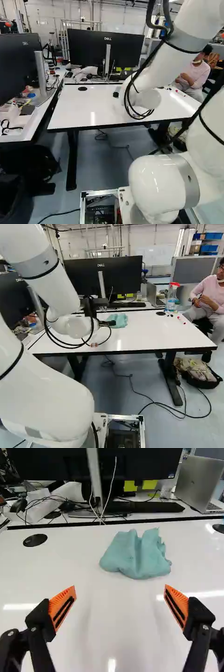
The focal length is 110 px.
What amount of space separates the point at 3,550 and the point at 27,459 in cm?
38.0

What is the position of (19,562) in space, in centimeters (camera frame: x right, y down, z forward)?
(-28.4, 0.8, 36.1)

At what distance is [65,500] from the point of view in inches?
25.57

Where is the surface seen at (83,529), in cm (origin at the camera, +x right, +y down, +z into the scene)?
(-12.6, -13.7, 51.6)

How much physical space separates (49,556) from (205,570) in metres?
0.500

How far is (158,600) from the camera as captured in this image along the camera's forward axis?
26.3cm

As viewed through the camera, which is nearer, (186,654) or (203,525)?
(186,654)

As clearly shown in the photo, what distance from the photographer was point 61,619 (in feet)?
0.463

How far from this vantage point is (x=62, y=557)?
0.379 metres

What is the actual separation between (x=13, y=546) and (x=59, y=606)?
415 mm

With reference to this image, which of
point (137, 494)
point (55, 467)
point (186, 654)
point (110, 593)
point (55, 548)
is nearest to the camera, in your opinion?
point (186, 654)

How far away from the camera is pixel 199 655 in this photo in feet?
0.247

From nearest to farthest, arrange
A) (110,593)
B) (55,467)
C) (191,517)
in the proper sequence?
(110,593) → (55,467) → (191,517)

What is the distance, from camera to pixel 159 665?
0.586 feet

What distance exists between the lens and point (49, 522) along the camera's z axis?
55.5 cm

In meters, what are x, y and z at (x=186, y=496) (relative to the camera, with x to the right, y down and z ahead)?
(0.461, -0.393, 0.664)

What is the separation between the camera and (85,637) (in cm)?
21.5

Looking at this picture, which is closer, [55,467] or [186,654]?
[186,654]

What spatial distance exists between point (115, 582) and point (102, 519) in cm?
37.9

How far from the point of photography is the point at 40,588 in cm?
29.5

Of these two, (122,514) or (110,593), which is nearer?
(110,593)

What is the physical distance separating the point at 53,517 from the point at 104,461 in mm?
359

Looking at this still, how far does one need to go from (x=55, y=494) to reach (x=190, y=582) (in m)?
0.726
